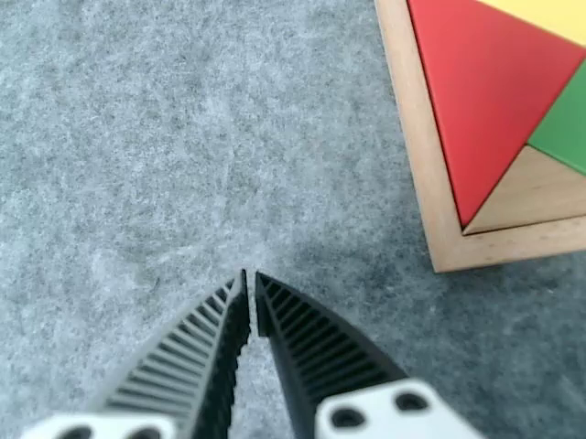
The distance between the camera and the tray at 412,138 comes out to 5.4 inches.
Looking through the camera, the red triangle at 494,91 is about 5.1 inches away.
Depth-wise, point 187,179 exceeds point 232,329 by 2.2 inches.
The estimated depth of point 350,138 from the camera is 5.8 inches.
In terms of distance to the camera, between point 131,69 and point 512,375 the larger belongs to point 131,69.
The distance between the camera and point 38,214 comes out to 7.0 inches.
